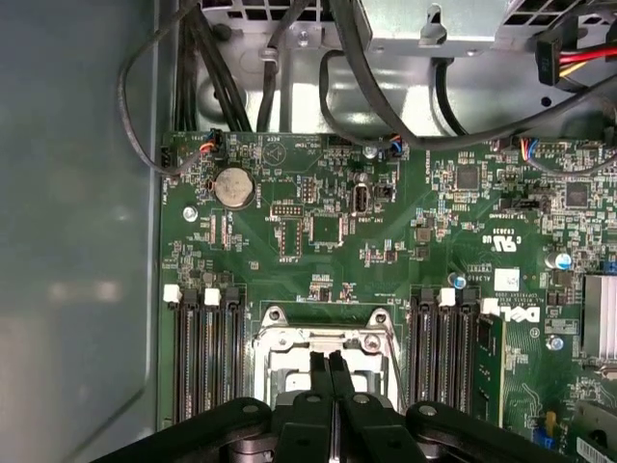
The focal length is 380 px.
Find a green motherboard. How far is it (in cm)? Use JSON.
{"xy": [313, 231], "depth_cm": 20.5}
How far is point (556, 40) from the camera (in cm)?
16.1
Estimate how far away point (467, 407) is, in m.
0.201
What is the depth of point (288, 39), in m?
0.215
